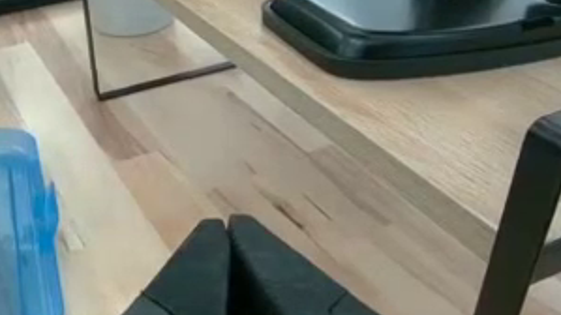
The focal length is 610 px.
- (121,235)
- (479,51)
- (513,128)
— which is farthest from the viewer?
(121,235)

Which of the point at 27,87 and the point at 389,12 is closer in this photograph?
the point at 389,12

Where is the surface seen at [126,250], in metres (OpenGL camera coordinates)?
(-0.094, -0.057, -0.364)

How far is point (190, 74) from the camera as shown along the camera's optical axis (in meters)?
0.570

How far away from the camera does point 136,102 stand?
0.521 metres

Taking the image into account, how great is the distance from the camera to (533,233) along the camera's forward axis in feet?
0.500

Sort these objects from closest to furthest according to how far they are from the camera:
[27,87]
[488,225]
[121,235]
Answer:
1. [488,225]
2. [121,235]
3. [27,87]

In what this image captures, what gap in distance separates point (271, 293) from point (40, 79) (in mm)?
537

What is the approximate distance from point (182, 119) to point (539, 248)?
37.8cm

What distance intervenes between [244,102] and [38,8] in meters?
0.355

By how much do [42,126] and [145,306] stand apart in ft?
1.480

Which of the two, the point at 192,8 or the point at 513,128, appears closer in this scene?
the point at 513,128

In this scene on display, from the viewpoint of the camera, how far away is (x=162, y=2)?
12.84 inches

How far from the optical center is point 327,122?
21.9cm

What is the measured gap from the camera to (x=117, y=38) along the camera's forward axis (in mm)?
640

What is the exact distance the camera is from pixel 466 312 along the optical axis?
34.3 centimetres

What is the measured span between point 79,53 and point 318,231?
13.83 inches

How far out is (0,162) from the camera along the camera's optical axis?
1.394 ft

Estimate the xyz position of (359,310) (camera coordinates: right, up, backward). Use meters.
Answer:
(0.009, -0.018, -0.074)

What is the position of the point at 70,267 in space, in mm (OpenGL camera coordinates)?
(-124, -65, -348)

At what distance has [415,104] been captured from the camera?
21.8cm

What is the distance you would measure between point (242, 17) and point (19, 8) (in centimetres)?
54.7
